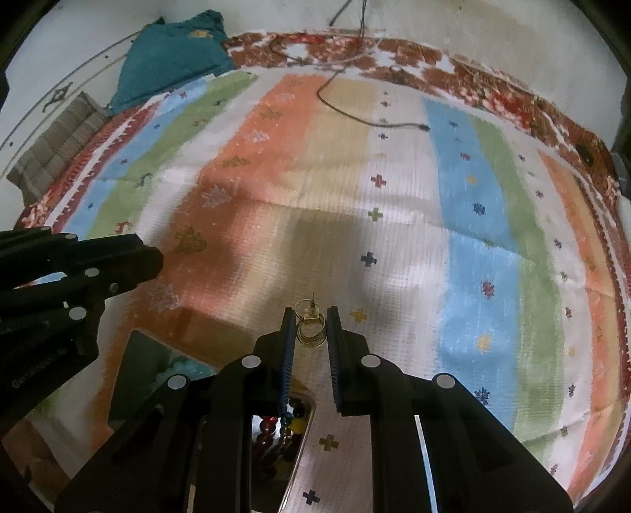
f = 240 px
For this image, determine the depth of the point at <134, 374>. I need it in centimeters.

13.5 cm

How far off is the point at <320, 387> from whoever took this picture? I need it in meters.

0.182 m

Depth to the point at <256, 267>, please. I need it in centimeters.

23.3 cm

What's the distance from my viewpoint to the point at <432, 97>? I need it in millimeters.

427 mm

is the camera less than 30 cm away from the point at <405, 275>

yep

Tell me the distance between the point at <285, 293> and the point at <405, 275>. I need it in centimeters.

11.6 cm

